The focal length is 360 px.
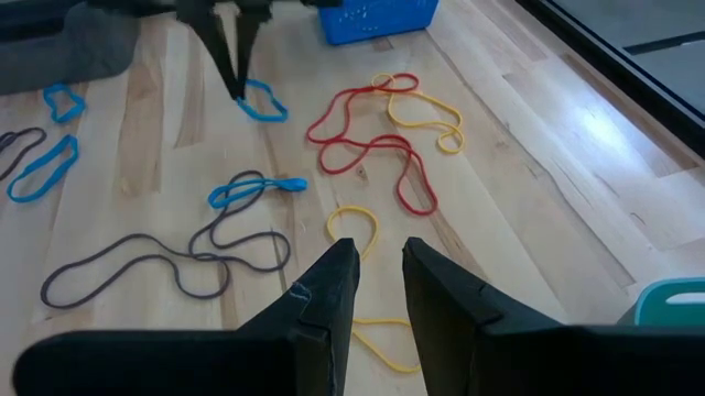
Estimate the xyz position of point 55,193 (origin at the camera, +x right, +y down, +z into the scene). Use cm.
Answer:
(-26.3, -0.2, 31.5)

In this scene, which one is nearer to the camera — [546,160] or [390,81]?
[546,160]

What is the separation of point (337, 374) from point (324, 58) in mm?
394

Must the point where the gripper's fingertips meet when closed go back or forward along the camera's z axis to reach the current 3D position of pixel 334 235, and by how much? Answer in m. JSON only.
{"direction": "forward", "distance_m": 0.164}

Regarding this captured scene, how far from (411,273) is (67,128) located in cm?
42.2

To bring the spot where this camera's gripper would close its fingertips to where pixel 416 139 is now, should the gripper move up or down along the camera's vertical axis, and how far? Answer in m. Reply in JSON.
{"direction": "up", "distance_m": 0.070}

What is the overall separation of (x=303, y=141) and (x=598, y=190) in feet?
0.83

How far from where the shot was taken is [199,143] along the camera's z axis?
342 millimetres

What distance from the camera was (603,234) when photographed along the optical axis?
262 millimetres

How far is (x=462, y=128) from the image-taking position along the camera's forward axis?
13.13 inches

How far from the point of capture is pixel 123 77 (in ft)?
1.36

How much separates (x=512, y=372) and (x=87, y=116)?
1.500ft

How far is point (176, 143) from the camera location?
34.3 centimetres

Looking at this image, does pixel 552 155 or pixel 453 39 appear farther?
pixel 453 39

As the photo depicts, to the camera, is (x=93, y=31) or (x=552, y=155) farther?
(x=93, y=31)

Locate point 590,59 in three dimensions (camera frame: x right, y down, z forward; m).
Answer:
(0.256, -0.144, 0.377)

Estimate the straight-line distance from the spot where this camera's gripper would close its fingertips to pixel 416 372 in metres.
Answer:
0.14

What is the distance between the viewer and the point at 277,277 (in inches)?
10.11

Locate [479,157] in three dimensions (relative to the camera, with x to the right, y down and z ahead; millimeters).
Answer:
(112, -32, 312)

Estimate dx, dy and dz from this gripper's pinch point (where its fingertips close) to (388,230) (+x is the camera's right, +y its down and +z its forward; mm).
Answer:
(18, 9, 165)

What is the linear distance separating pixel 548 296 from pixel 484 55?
276 mm

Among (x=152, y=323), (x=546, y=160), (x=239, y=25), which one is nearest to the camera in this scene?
(x=152, y=323)

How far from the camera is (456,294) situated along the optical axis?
0.07 metres

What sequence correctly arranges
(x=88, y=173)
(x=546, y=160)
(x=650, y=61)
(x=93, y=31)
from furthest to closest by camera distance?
(x=650, y=61), (x=93, y=31), (x=88, y=173), (x=546, y=160)

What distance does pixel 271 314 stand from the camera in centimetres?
6.3

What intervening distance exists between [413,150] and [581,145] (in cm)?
14.7

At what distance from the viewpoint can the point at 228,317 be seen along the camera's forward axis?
24.2 cm
